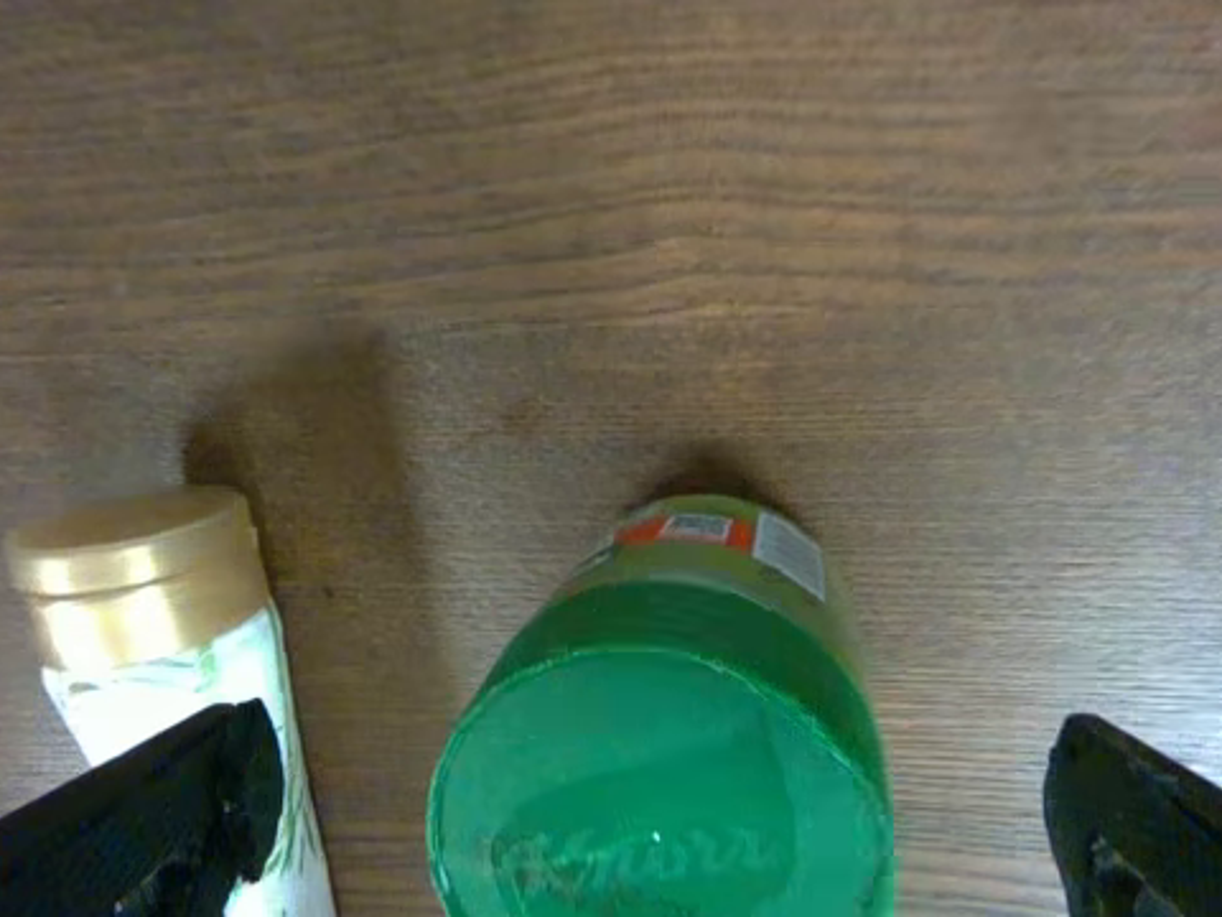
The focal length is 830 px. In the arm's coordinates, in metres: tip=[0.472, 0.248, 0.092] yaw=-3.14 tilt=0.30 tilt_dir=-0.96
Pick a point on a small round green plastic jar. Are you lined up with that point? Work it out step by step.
Small round green plastic jar: pixel (663, 762)
Spot straight below the gripper: (662, 695)
Offset right in the picture ≈ 0.000 m
Offset up in the picture ≈ -0.009 m
Picture right, in the arm's axes = (cos(yaw), sin(yaw)) = (cos(-3.14), sin(-3.14)) = (-1.000, -0.002)
Picture up, in the arm's axes = (-sin(yaw), cos(yaw)) = (0.002, -1.000)
Move = offset right · picture right + offset up · picture up = 0.000 · (-1.000, -0.002) + (-0.009) · (0.002, -1.000) = (0.000, 0.009) m
Goal = tip + move = (0.472, 0.248) + (0.000, 0.009) = (0.472, 0.257) m
Length of the move = √(0.000² + 0.009²) = 0.009 m
Lined up (within 0.02 m)? 0.009 < 0.02, so yes
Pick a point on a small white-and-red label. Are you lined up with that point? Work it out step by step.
Small white-and-red label: pixel (711, 531)
Spot straight below the gripper: (662, 695)
Offset right in the picture ≈ 0.001 m
Offset up in the picture ≈ 0.010 m
Picture right, in the arm's axes = (cos(yaw), sin(yaw)) = (cos(-3.14), sin(-3.14)) = (-1.000, -0.002)
Picture up, in the arm's axes = (-sin(yaw), cos(yaw)) = (0.002, -1.000)
Move = offset right · picture right + offset up · picture up = 0.001 · (-1.000, -0.002) + 0.010 · (0.002, -1.000) = (-0.001, -0.010) m
Goal = tip + move = (0.472, 0.248) + (-0.001, -0.010) = (0.471, 0.238) m
Length of the move = √((-0.001)² + (-0.010)²) = 0.010 m
Lined up (within 0.02 m)? 0.010 < 0.02, so yes
